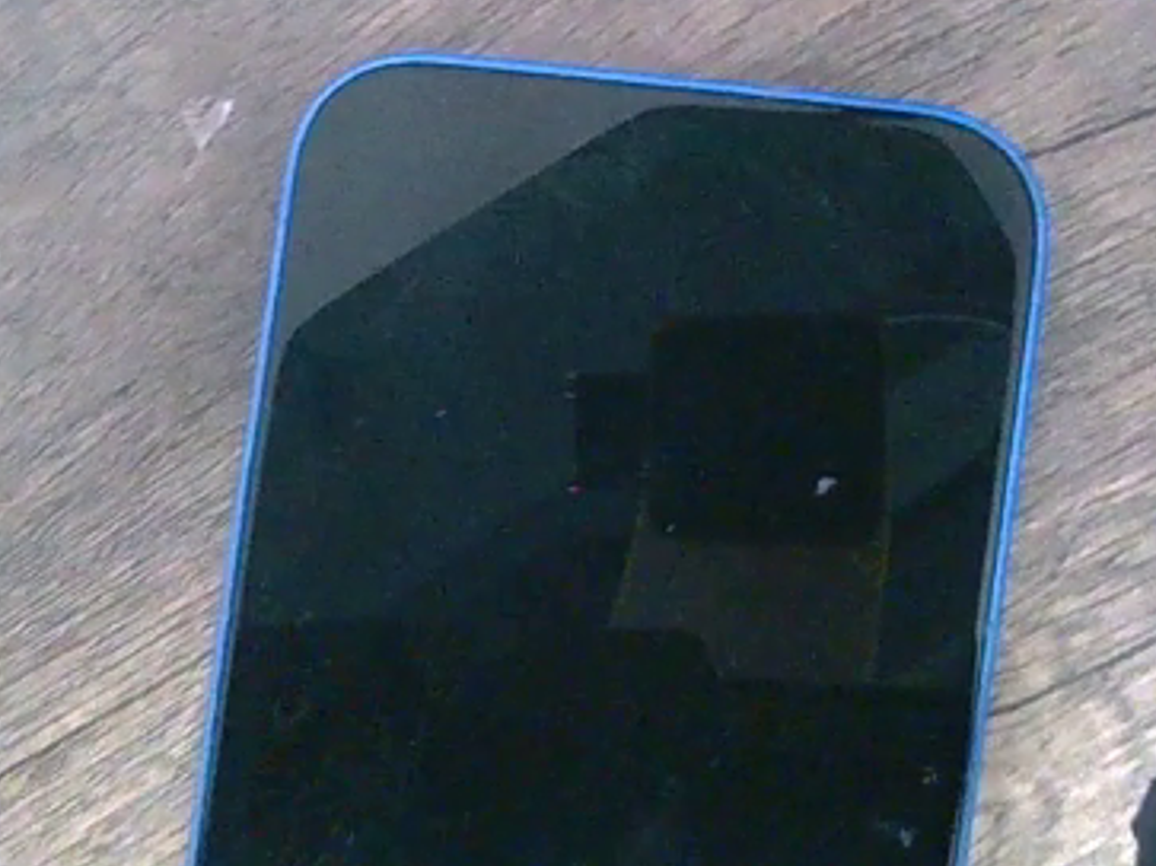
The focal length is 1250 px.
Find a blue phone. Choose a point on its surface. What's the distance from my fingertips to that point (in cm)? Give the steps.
Where the fingertips would meet: pixel (562, 827), depth ≈ 9.5 cm
Blue phone: pixel (613, 574), depth ≈ 11.6 cm
Forward = object depth - fingertip depth = 11.6 - 9.5 = 2.1 cm
Right of the fingertips ≈ 0.5 cm
Down from the fingertips ≈ -1.6 cm
Distance = √(forward² + right² + down²) = √(2.1² + 0.5² + (-1.6)²) = 2.7 cm
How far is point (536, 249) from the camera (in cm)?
11.8
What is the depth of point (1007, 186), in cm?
11.2
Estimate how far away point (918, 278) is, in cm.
11.3
